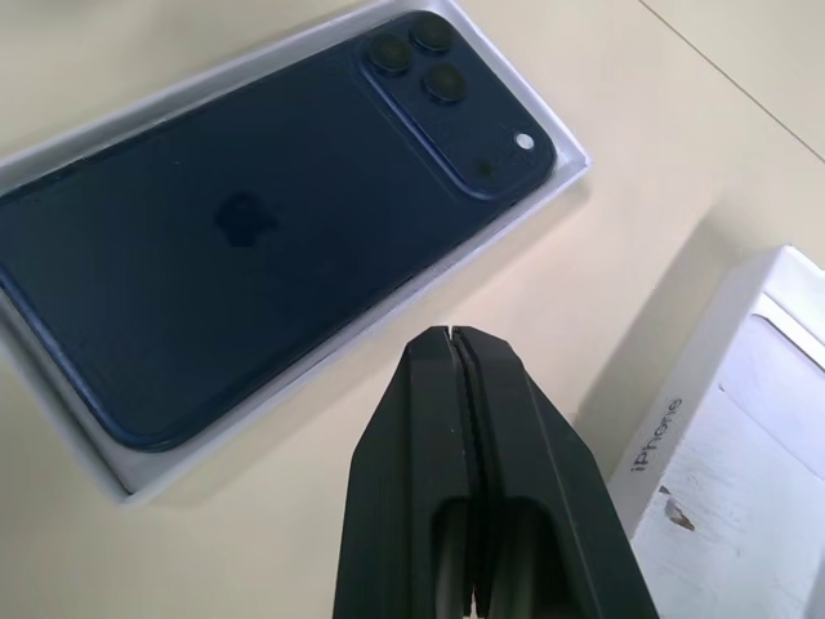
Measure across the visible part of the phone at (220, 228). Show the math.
True size ~ 16.9 cm
Opposite edges: (48, 352), (471, 48)
Size in pixels = sqrt((471 - 48)**2 + (352 - 48)**2) = 521 px
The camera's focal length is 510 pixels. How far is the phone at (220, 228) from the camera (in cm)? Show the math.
Depth = focal length * true size / size in pixels = 510 * 16.9 / 521 = 16.5 cm
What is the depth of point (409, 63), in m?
0.179
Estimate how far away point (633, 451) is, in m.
0.157
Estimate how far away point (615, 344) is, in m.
0.169
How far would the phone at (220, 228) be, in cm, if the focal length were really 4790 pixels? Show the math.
Depth = focal length * true size / size in pixels = 4790 * 16.9 / 521 = 155.4 cm
